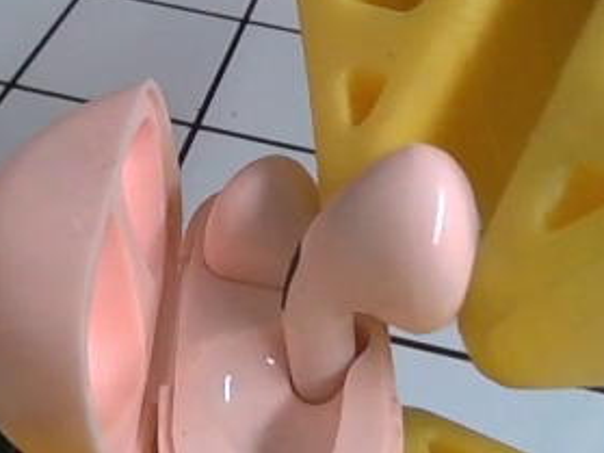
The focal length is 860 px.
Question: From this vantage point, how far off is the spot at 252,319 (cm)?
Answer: 8.3 cm

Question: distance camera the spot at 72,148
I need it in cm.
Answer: 7.4 cm

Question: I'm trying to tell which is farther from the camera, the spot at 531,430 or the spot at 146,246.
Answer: the spot at 531,430

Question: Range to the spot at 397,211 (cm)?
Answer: 6.7 cm

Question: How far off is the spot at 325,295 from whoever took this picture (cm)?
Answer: 7.4 cm

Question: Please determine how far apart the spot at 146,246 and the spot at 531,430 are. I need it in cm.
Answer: 27.9 cm

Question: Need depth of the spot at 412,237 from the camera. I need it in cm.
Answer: 6.6 cm

